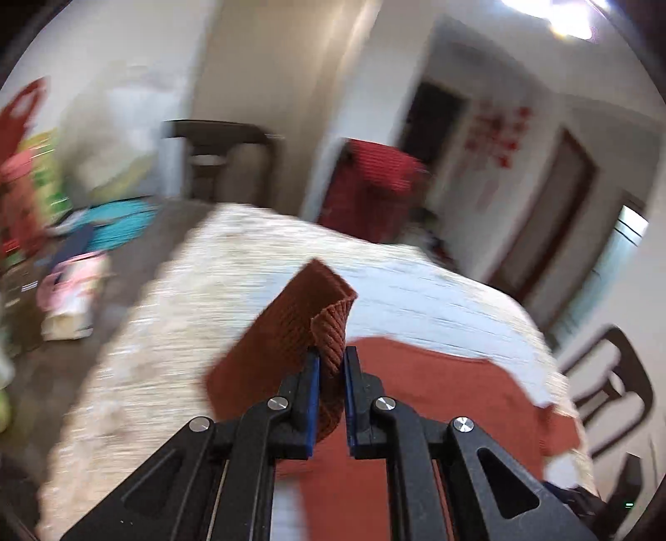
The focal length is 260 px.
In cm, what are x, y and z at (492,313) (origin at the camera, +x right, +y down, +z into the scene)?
(37.8, 6.3, 50.8)

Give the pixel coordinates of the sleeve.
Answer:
[287,333]

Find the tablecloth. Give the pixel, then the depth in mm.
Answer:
(175, 316), 275 mm

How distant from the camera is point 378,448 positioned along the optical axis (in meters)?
0.06

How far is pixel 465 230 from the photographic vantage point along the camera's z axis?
2.49 meters

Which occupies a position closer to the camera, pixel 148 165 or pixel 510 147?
pixel 148 165

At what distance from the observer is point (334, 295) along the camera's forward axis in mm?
129

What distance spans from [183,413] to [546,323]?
326.6cm

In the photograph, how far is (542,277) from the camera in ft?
7.34

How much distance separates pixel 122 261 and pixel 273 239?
0.922 ft

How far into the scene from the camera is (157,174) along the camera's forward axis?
47.9cm

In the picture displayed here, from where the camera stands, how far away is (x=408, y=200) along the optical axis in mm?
954

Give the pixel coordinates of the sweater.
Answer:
(437,400)

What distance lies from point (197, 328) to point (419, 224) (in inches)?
131.74

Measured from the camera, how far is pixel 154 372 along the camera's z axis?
0.21 meters

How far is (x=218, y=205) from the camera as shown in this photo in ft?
1.78

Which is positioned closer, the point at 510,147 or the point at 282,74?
the point at 282,74

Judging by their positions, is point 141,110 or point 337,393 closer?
point 337,393

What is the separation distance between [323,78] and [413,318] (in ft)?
2.91

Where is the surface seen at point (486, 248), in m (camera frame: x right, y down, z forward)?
(1.515, -0.361, 2.120)
